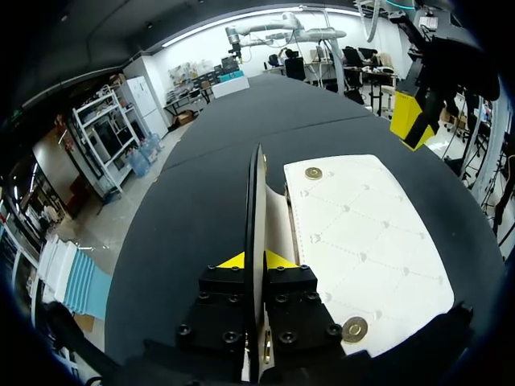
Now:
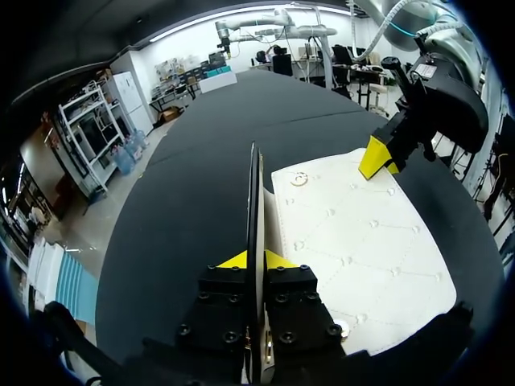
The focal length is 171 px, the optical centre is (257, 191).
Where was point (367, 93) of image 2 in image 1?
[379, 96]
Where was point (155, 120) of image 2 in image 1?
[170, 123]
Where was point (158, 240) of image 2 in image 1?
[171, 239]
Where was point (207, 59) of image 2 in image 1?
[220, 63]
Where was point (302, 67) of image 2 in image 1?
[314, 70]
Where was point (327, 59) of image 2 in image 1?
[338, 61]
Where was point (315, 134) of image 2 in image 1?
[323, 140]
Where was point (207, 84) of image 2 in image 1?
[219, 89]
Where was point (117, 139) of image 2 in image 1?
[132, 142]
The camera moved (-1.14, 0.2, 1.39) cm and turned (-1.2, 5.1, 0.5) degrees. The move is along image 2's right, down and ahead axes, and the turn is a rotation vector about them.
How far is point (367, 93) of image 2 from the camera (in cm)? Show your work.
In image 1: (379, 96)
Lens distortion: too large to triangulate
Estimated depth ≈ 155.6 cm
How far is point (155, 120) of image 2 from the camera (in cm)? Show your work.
In image 1: (170, 123)
Lens distortion: too large to triangulate
Estimated depth ≈ 411.3 cm
